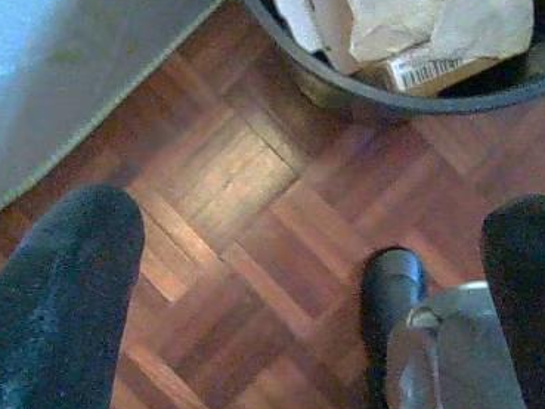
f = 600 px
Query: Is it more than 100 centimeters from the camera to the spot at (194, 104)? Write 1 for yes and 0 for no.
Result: 0
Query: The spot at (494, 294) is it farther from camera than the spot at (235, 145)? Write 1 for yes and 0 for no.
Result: 0
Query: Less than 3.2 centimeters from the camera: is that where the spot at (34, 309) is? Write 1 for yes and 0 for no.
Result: 0
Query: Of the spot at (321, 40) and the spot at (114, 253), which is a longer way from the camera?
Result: The spot at (321, 40)
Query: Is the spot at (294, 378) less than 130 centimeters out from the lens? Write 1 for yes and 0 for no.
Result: 1
